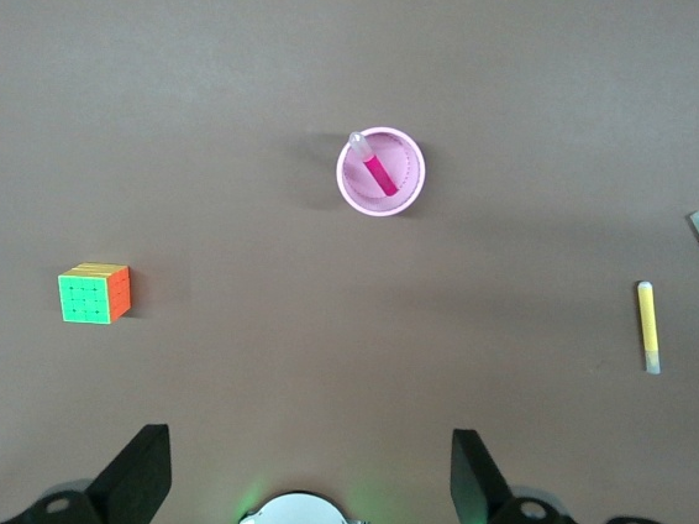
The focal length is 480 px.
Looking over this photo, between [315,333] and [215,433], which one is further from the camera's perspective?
[215,433]

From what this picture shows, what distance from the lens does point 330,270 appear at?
24.41 inches

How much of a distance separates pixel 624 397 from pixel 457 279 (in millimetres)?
297

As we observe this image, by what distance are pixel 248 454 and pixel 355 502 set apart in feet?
0.583

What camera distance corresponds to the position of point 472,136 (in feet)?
1.892

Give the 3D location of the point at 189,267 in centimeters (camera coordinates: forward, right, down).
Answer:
(62.1, -20.9, 0.7)

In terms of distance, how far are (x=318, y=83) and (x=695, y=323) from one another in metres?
0.578

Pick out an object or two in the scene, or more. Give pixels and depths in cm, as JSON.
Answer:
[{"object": "pink cup", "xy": [413, 188], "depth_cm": 51.0}]

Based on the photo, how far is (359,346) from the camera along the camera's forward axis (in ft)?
2.122

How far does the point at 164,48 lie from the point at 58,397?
1.646 feet

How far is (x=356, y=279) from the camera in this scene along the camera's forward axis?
24.53 inches

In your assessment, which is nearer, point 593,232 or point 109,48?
point 109,48

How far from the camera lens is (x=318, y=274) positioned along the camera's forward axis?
0.622 m

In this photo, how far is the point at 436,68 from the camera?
55.8cm

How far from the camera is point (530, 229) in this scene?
1.985 ft

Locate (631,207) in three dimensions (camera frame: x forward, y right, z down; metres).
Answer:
(0.597, 0.349, -0.068)

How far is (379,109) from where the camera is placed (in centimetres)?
57.0

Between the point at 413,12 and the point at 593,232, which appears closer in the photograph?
the point at 413,12
